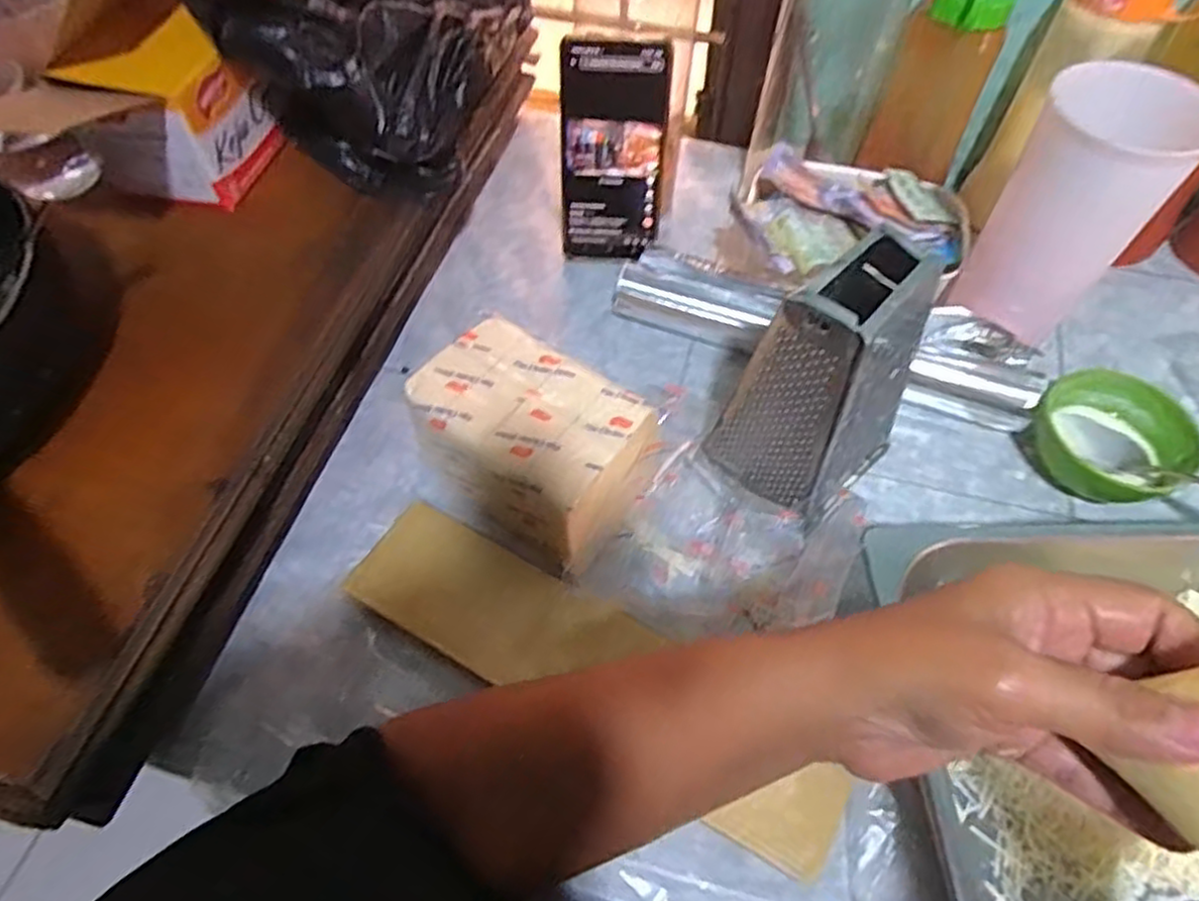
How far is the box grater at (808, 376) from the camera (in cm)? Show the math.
Edge pixels: (904, 243), (761, 498)
Real span across the line of sight ≈ 17.2 cm
Span in pixels = √((904 − 761)² + (498 − 243)²) = 292 px
Focal length ≈ 710 px
Depth = focal length × real span ÷ span in pixels = 710 × 17.2 ÷ 292 = 41.8 cm
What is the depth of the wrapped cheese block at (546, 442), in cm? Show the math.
Edge pixels: (425, 362), (629, 503)
Real span across the line of sight ≈ 15.5 cm
Span in pixels = √((629 − 425)² + (503 − 362)²) = 248 px
Depth = focal length × real span ÷ span in pixels = 710 × 15.5 ÷ 248 = 44.4 cm
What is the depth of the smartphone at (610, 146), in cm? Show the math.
Edge pixels: (613, 38), (613, 258)
Real span across the line of sight ≈ 16.3 cm
Span in pixels = 258 − 38 = 220 px
Depth = focal length × real span ÷ span in pixels = 710 × 16.3 ÷ 220 = 52.6 cm
